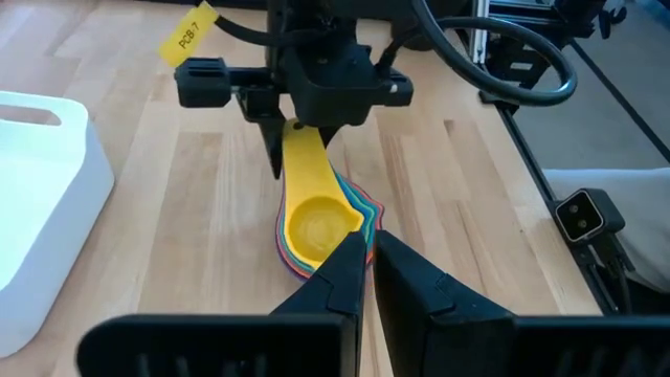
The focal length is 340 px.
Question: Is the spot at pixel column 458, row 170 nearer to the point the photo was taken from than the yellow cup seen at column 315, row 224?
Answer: No.

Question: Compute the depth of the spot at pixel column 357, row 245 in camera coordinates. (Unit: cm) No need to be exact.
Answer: In this image, the depth of the spot at pixel column 357, row 245 is roughly 9 centimeters.

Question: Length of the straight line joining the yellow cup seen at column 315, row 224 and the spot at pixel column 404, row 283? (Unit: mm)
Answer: From the yellow cup seen at column 315, row 224 to the spot at pixel column 404, row 283 it is 191 millimeters.

